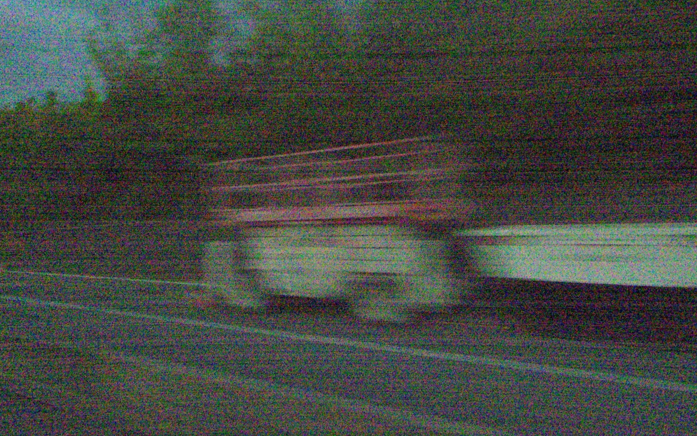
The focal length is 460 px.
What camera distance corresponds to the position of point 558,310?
22.3ft

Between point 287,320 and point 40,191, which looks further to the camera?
point 40,191

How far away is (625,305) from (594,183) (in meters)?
4.76

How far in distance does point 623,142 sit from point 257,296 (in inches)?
347

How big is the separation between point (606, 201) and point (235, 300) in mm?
7137

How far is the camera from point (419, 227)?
29.0ft

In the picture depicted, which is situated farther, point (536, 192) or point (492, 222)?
point (536, 192)

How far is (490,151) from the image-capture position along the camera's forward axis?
11459mm

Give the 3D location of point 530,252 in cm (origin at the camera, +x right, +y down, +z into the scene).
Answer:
(269, 50, 699)

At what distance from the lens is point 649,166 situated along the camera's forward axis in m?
10.00

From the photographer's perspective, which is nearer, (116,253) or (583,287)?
(583,287)

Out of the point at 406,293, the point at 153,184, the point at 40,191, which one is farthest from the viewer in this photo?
the point at 40,191

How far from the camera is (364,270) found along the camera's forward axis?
332 inches

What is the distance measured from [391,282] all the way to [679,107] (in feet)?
22.3

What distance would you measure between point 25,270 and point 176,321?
14008 millimetres

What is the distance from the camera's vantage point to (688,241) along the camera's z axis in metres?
5.94

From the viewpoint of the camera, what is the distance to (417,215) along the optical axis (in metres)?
7.71

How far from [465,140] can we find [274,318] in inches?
256

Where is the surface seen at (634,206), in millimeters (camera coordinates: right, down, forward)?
(4957, -192, 8310)

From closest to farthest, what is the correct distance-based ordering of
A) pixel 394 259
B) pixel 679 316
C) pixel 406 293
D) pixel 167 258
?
1. pixel 679 316
2. pixel 406 293
3. pixel 394 259
4. pixel 167 258

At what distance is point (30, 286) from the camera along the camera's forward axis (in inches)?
541

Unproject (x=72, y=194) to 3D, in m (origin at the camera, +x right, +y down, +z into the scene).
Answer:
(-12.09, -0.97, 19.86)

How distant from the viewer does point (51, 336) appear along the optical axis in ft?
22.4
